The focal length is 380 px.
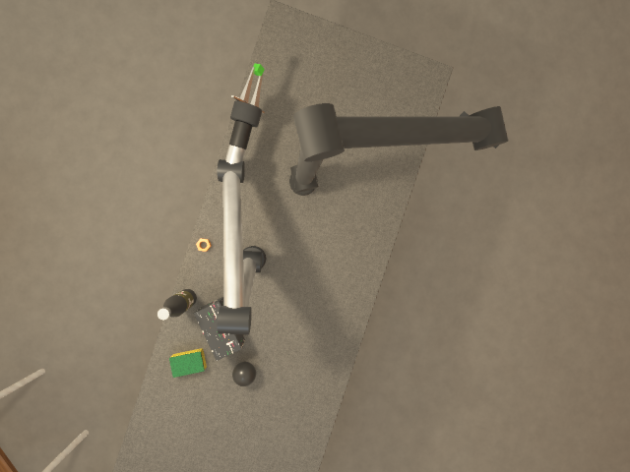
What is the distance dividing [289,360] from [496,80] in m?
1.804

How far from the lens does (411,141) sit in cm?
69.0

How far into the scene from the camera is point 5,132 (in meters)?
1.879

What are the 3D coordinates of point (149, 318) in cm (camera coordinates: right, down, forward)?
(-84.5, 41.9, 193.9)

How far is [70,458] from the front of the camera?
6.324ft

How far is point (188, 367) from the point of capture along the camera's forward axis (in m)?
1.193

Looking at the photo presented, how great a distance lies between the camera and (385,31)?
1.988m

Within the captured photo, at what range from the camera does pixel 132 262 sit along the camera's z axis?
192.9 centimetres

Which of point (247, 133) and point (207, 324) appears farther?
point (207, 324)

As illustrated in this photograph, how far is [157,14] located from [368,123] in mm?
1813

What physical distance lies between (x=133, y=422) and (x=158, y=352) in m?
0.238

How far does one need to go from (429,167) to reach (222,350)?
142.9 centimetres

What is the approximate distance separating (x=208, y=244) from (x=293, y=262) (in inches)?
10.95

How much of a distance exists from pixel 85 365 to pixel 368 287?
1570mm

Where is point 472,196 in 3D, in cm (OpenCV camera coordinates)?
(84.4, -21.3, 203.4)

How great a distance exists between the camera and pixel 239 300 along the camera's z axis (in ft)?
2.878

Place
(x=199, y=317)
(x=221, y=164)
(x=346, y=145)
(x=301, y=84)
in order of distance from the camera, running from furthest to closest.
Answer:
(x=301, y=84) → (x=199, y=317) → (x=221, y=164) → (x=346, y=145)

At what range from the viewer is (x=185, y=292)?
1166mm

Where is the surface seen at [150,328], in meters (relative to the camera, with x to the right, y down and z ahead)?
(-0.841, 0.474, 1.941)

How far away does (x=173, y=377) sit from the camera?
3.906 ft

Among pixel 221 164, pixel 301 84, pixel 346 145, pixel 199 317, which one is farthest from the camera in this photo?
pixel 301 84

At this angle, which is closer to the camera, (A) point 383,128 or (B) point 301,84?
(A) point 383,128
